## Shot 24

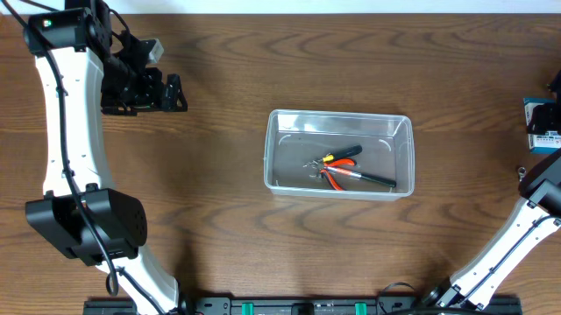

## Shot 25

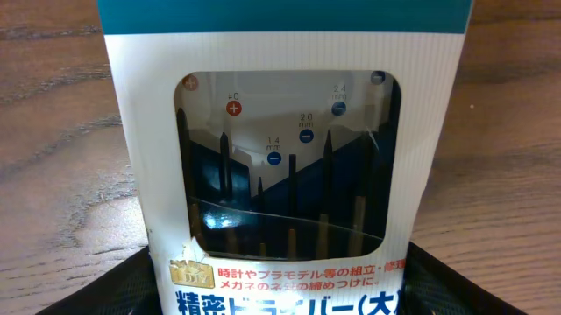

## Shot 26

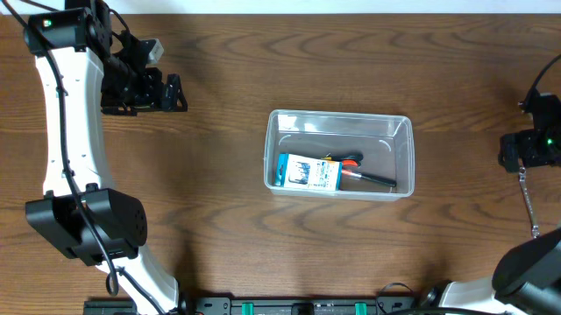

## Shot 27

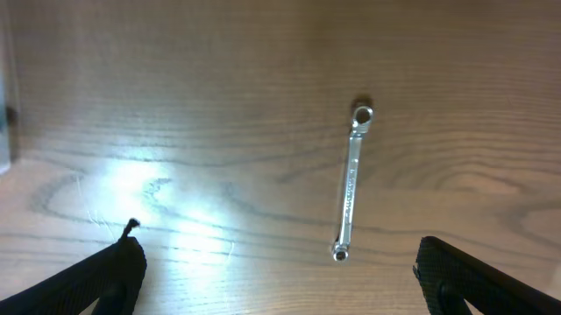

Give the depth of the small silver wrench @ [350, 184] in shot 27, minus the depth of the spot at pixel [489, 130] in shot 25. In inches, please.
7.2 in
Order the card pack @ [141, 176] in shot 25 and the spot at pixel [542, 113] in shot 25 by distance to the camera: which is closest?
The card pack @ [141, 176] in shot 25
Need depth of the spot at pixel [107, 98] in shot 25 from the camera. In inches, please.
Approx. 3.2 in
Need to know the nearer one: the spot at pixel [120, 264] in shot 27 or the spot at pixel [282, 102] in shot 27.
The spot at pixel [120, 264] in shot 27
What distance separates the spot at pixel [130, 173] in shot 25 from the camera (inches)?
Approx. 3.5 in
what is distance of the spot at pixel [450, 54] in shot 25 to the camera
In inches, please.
Approx. 2.3 in
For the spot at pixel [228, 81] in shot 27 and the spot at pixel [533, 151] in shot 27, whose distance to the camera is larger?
The spot at pixel [533, 151] in shot 27
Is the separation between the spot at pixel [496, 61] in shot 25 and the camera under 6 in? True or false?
True
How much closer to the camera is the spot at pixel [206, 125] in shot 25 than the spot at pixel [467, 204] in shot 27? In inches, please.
9.1 in
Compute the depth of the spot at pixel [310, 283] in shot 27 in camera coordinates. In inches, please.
Approx. 12.4 in
